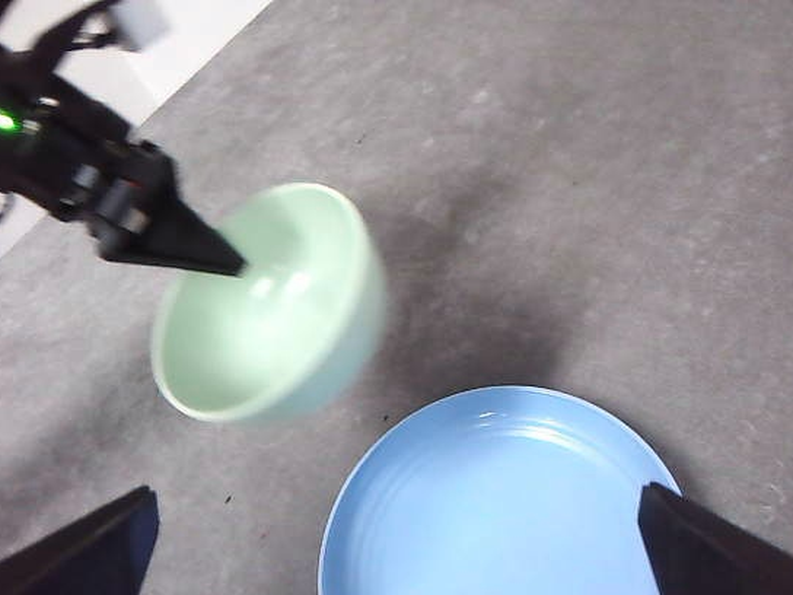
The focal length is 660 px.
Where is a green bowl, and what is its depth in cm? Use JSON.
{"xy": [261, 343], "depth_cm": 39.0}
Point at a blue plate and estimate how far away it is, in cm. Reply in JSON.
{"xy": [484, 572], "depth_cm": 35.9}
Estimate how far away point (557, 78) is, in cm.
59.6
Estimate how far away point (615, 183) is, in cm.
49.8
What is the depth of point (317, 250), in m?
0.379
